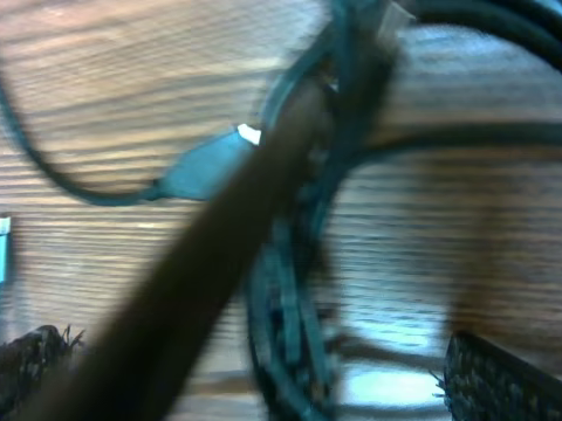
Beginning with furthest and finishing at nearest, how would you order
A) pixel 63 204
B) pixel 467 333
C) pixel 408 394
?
pixel 63 204 > pixel 408 394 > pixel 467 333

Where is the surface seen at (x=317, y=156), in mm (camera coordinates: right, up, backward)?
(10, 15, -104)

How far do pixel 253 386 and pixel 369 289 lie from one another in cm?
5.8

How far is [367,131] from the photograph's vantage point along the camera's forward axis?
99 millimetres

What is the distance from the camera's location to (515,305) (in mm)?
99

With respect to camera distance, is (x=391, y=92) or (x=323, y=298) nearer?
(x=391, y=92)

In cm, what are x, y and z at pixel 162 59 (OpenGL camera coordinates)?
(-3.6, 4.6, -11.2)

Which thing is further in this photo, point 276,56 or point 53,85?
point 53,85

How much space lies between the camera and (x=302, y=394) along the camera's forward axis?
0.413 feet

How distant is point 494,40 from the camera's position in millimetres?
85

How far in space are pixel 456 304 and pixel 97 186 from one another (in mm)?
121

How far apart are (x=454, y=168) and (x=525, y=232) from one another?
0.022 metres

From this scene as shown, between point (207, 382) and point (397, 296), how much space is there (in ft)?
0.260

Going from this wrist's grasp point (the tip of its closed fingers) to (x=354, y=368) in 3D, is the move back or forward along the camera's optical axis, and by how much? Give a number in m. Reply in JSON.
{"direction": "forward", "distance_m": 0.024}

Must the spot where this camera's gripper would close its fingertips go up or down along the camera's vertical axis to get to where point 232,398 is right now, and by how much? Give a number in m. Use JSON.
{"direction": "down", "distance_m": 0.035}

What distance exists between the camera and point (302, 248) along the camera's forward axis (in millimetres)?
113

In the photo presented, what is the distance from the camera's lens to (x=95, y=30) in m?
0.117

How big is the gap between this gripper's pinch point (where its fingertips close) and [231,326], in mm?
38

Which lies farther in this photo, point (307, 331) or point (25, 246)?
point (25, 246)

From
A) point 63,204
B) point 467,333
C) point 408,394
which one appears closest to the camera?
point 467,333

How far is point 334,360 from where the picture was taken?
120mm

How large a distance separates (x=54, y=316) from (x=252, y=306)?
0.320 feet

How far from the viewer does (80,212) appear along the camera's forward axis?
0.139 metres

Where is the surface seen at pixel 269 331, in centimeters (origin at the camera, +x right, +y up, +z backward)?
(-0.4, -3.9, -12.3)

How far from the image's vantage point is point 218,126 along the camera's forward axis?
0.112m

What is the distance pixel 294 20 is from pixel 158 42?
42mm

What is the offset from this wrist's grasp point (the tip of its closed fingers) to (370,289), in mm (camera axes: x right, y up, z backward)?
(30, 12, -15)
